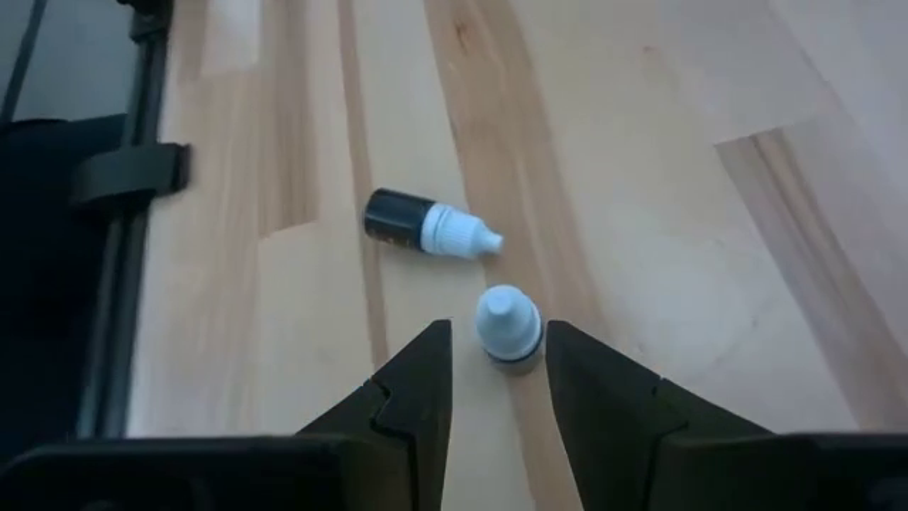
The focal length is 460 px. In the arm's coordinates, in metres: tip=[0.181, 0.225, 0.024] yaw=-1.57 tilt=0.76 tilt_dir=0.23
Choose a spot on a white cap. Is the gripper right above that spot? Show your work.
White cap: at (508, 321)
Where the gripper would land: (502, 342)
Gap right in the image ≈ 0.003 m
Gap up in the image ≈ 0.003 m
Image right, in the arm's axes = (cos(yaw), sin(yaw)) = (cos(-1.57), sin(-1.57)) = (0.001, -1.000)
Image up, in the arm's axes = (-sin(yaw), cos(yaw)) = (1.000, 0.001)
Move = gap right * image right + gap up * image up = 0.003 * (0.001, -1.000) + 0.003 * (1.000, 0.001) = (0.003, -0.003) m
Target = tip + move = (0.181, 0.225) + (0.003, -0.003) = (0.184, 0.222) m
Distance to move = sqrt(0.003^2 + (-0.003)^2) = 0.004 m
Lined up (within 0.02 m)? 0.004 < 0.02, so yes
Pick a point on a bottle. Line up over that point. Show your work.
Bottle: at (412, 222)
Where the gripper would land: (502, 342)
Gap right in the image ≈ -0.031 m
Gap up in the image ≈ 0.046 m
Image right, in the arm's axes = (cos(yaw), sin(yaw)) = (cos(-1.57), sin(-1.57)) = (0.001, -1.000)
Image up, in the arm's axes = (-sin(yaw), cos(yaw)) = (1.000, 0.001)
Move = gap right * image right + gap up * image up = -0.031 * (0.001, -1.000) + 0.046 * (1.000, 0.001) = (0.046, 0.031) m
Target = tip + move = (0.181, 0.225) + (0.046, 0.031) = (0.227, 0.256) m
Distance to move = sqrt(0.046^2 + 0.031^2) = 0.055 m
Lined up already (within 0.02 m)? 0.055 >= 0.02, so no
